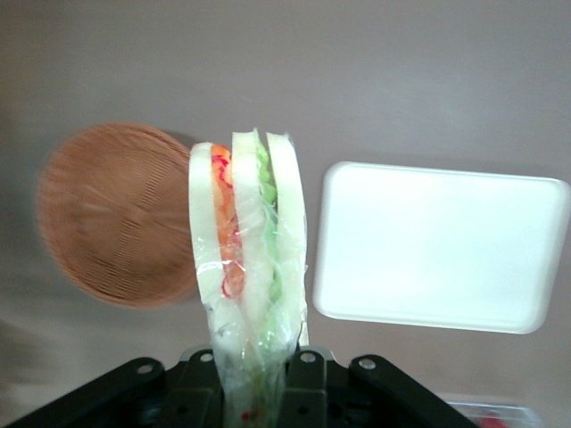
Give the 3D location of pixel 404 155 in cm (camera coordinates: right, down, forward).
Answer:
(18.4, -10.0, 54.6)

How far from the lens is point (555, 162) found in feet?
1.762

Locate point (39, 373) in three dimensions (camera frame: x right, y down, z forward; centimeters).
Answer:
(-47.5, 29.6, 65.8)

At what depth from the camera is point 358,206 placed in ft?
1.844

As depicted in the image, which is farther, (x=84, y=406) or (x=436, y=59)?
(x=436, y=59)

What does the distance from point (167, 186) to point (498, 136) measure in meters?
0.529

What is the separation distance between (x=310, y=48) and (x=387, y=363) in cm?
51.2

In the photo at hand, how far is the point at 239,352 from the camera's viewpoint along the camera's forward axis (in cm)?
12.7

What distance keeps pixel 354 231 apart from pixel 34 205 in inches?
21.59

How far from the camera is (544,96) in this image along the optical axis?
51.9 centimetres

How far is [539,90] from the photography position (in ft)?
1.700

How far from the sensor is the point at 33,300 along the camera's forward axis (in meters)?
0.628

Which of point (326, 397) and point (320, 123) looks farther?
point (320, 123)

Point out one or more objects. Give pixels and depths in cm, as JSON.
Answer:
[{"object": "sandwich", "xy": [250, 267], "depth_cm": 14.6}, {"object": "basket", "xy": [116, 215], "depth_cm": 57.7}, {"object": "cream tray", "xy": [442, 245], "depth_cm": 56.9}]

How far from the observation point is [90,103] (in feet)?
1.816

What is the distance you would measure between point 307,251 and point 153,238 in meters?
0.260

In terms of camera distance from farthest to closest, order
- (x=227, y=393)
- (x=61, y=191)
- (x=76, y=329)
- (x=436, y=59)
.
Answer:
(x=76, y=329), (x=61, y=191), (x=436, y=59), (x=227, y=393)

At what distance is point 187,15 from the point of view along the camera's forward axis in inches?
20.52
